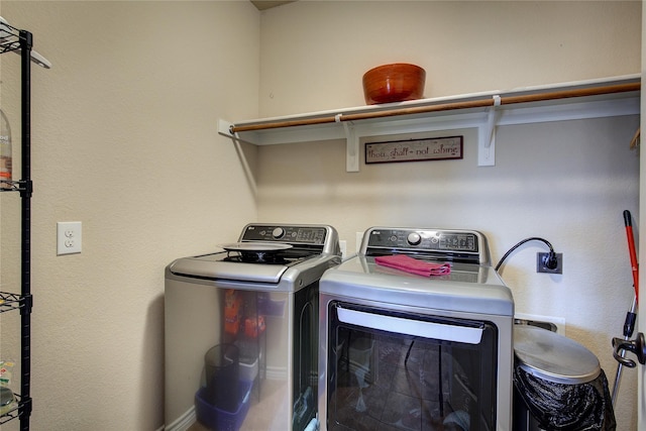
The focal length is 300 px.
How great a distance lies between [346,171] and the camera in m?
1.83

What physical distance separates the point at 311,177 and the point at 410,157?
24.6 inches

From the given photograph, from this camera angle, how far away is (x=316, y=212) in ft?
6.23

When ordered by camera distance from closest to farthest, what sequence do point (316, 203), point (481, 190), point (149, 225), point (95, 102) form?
point (95, 102) → point (149, 225) → point (481, 190) → point (316, 203)

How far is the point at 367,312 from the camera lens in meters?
0.96

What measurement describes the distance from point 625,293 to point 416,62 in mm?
1502

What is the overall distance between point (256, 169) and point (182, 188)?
679 mm

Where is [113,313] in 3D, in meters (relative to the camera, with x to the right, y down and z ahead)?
(-0.81, 0.38, 1.15)

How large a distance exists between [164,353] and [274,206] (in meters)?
1.03

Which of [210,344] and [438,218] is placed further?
[438,218]

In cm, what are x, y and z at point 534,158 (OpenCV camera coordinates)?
(104, -28, 145)

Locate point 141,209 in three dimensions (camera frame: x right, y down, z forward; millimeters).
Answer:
(-763, -26, 1249)

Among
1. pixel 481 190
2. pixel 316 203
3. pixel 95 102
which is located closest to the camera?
pixel 95 102

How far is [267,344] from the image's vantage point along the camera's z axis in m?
1.07

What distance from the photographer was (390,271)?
110 cm

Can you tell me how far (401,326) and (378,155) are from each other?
1.10 meters

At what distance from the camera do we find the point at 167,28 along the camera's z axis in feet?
4.45

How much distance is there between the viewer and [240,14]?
1872 millimetres

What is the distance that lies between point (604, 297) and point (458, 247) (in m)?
0.68

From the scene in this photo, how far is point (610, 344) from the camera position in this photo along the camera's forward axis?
1.33 metres

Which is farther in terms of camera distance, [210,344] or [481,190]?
[481,190]

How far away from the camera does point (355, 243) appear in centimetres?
179

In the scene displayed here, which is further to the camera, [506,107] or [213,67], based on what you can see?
[213,67]
